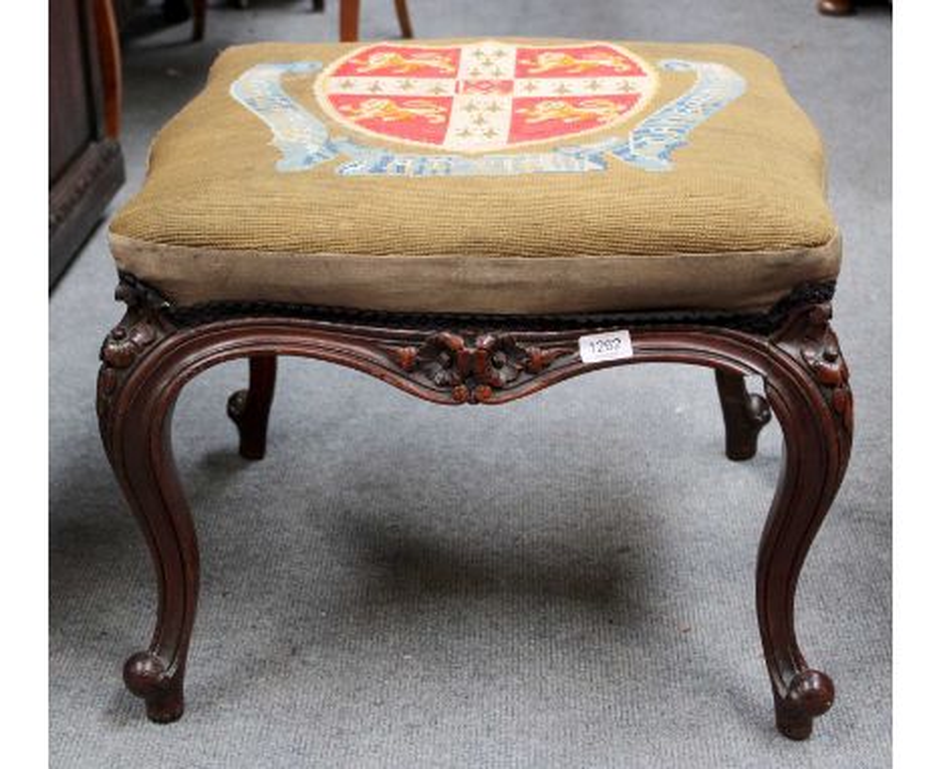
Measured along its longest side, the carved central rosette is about 0.13 m.
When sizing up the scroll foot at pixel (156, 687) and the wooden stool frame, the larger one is the wooden stool frame.
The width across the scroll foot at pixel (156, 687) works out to 0.04 m.
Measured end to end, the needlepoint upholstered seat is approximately 0.53 m.
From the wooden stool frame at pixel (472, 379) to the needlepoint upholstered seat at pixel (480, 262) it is 0.10 m.
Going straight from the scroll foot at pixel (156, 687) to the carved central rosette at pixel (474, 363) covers 0.37 m.
